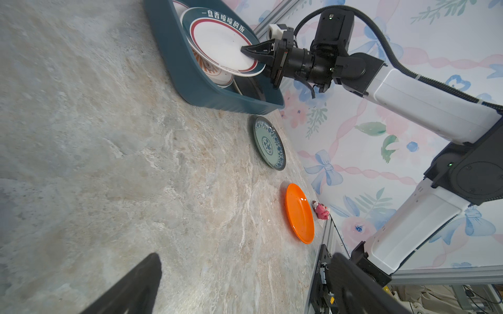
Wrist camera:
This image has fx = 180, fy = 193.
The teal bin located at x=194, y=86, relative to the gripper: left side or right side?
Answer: Left
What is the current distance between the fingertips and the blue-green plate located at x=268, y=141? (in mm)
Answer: 422 mm
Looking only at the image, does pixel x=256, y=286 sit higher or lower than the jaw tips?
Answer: Lower
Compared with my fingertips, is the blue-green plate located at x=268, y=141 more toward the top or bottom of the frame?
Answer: Top
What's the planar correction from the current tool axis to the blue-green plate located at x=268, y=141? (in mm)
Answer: Right 58 mm, then down 94 mm
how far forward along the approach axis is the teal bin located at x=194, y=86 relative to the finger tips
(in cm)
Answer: 22.1 cm
